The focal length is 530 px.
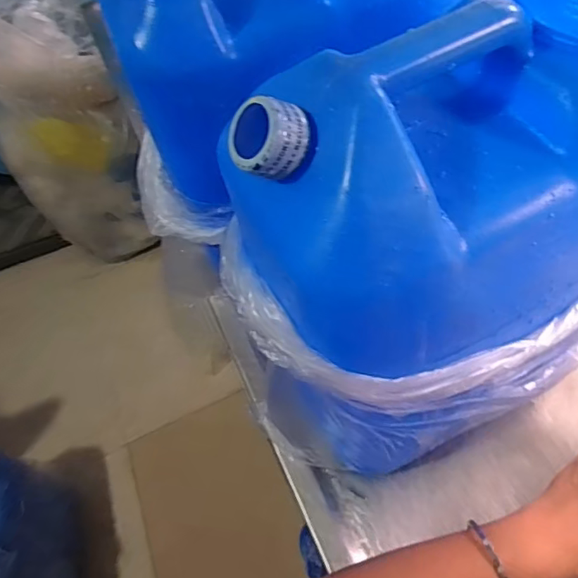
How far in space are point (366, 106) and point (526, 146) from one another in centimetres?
10.9

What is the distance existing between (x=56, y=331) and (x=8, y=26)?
0.930 m

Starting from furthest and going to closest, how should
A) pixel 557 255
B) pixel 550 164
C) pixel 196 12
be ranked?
1. pixel 196 12
2. pixel 557 255
3. pixel 550 164

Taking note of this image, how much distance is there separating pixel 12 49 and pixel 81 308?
0.838 metres

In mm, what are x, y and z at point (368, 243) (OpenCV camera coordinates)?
(39, -23, 252)

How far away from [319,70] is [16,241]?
2006mm

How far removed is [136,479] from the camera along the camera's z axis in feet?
4.812

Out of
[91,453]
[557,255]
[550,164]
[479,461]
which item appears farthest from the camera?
[91,453]

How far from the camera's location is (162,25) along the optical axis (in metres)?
0.378

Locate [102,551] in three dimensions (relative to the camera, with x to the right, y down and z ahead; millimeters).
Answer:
(-444, 614, 1405)

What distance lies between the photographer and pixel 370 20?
41.0cm

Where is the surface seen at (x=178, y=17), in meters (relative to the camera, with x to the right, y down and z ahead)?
(-0.084, -0.207, 0.376)

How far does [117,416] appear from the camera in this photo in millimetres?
1662

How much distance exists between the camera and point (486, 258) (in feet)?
0.919

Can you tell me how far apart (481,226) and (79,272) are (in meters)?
1.751

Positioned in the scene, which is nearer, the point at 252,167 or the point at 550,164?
the point at 252,167

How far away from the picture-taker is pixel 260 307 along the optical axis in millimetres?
335

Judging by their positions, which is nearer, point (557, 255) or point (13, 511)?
point (557, 255)

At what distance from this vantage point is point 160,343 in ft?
5.596

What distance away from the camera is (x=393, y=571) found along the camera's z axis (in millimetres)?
382

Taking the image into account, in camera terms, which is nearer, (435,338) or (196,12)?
(435,338)

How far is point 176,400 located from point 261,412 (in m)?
1.153

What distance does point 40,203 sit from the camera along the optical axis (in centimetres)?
157.1
